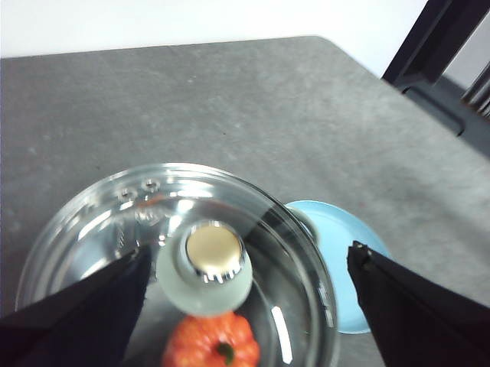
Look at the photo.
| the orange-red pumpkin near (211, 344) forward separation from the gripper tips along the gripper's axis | 10.5 centimeters |
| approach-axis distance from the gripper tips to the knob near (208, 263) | 8.1 centimeters |
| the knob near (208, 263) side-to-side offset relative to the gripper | left by 2.8 centimeters |
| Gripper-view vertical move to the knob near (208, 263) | down |
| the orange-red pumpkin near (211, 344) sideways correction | left by 3.2 centimeters |
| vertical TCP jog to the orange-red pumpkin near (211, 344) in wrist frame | down by 15.0 centimeters |
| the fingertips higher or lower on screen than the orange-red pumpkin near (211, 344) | higher |
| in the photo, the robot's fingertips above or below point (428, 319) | above |
